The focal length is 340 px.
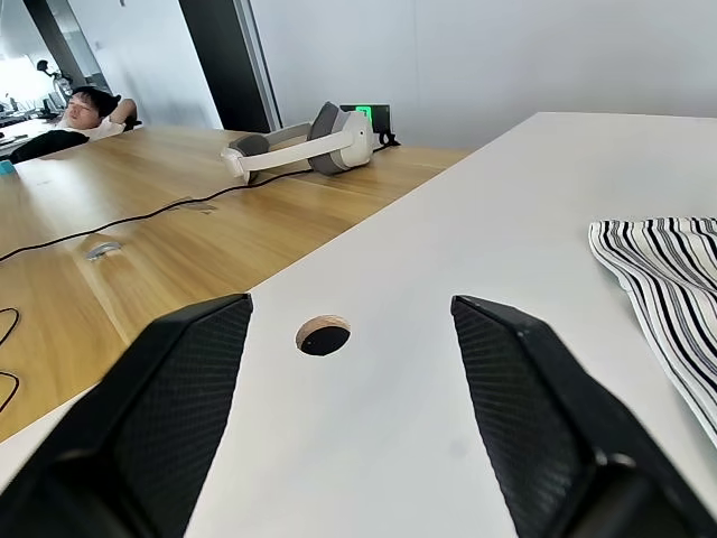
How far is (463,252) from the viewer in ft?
1.190

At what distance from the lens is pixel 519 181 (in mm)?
478

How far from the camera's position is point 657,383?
0.213 meters

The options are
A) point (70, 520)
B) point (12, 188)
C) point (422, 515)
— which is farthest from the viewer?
point (12, 188)

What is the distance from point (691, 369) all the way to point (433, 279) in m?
0.194

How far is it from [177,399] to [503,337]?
0.217 ft

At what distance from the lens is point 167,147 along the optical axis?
1023 mm

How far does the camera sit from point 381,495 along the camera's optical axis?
0.190 metres

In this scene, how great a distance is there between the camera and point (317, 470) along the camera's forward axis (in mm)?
206

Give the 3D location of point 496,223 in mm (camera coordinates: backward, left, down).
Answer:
(-398, -158, -77)

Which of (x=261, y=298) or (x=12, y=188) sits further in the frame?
(x=12, y=188)

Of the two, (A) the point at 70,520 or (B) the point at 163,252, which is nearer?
(A) the point at 70,520

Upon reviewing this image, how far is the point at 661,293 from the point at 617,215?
138 mm

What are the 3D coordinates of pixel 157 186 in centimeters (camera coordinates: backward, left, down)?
(-72.9, 43.9, -21.9)

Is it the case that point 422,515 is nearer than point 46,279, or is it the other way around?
point 422,515

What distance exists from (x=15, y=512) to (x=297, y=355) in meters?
0.244

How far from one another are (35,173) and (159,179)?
2.043 feet

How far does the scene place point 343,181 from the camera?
0.600m

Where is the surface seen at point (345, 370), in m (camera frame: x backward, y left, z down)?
(-0.263, 0.013, 0.063)

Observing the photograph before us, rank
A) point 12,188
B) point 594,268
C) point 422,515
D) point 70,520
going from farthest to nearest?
point 12,188, point 594,268, point 422,515, point 70,520

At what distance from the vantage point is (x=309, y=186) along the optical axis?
0.599m

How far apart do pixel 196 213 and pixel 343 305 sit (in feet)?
1.301

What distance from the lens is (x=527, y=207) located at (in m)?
0.417
